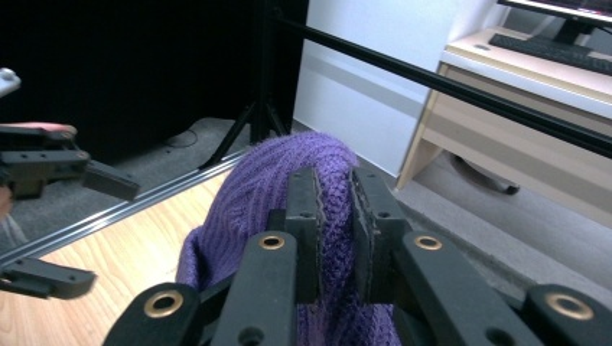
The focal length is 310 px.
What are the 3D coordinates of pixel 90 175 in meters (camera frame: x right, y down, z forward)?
(-0.163, 0.001, 0.237)

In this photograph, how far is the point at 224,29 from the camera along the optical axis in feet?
4.928

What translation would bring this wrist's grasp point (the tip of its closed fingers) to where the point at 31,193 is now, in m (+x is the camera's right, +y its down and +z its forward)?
(-0.200, 0.006, 0.104)

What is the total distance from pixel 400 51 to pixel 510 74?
413 mm

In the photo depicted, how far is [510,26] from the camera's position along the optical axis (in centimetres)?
160.8

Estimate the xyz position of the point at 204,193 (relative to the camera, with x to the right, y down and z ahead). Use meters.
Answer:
(-0.196, 0.039, 0.611)

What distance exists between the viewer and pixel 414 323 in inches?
2.58

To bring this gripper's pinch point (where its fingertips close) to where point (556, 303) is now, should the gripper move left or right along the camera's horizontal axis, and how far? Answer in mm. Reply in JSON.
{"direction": "right", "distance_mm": 35}

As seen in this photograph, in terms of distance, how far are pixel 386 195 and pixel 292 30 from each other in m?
1.263

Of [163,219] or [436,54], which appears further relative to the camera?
[436,54]

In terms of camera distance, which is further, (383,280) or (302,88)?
(302,88)

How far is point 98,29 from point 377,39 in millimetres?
1070

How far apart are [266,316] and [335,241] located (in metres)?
0.046

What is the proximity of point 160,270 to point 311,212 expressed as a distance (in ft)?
1.556

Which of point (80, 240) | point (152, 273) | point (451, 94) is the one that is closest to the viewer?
point (152, 273)

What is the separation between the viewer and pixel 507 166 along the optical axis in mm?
1202

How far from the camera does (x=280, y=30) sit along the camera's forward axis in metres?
1.281

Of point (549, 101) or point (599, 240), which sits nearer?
point (549, 101)

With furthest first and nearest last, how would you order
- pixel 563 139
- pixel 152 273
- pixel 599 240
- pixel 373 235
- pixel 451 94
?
pixel 599 240 > pixel 451 94 > pixel 563 139 > pixel 152 273 > pixel 373 235

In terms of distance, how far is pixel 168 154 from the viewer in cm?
163.1

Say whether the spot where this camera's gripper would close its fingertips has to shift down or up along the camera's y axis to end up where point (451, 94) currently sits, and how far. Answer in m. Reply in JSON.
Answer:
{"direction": "up", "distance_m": 0.244}

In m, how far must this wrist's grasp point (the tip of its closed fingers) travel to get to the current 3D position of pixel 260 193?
0.034

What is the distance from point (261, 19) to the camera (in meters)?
1.229

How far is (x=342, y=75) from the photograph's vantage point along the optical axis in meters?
1.525

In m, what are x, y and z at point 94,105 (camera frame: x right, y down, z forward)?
(-0.850, -0.275, 1.257)

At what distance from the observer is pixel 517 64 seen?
1.049m

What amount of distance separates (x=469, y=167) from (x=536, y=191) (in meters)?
0.644
